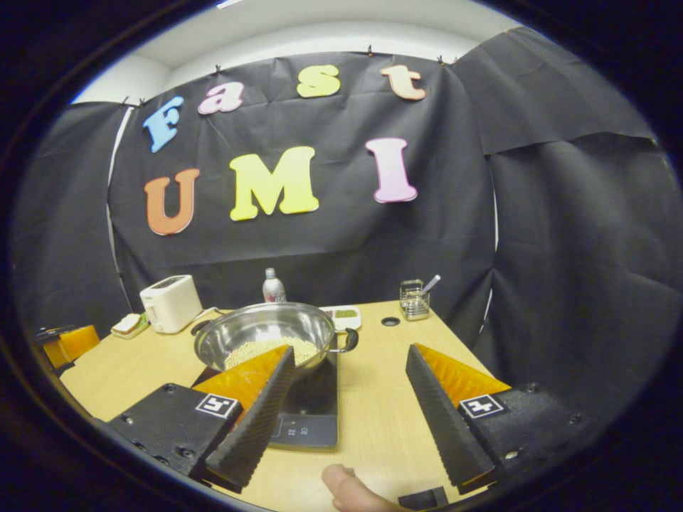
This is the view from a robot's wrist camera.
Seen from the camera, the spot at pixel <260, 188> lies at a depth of 84.4 centimeters.
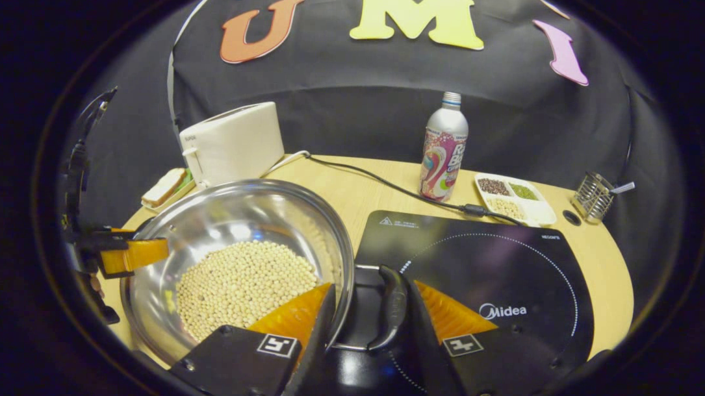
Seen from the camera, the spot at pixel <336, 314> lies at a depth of 11.2 centimeters.
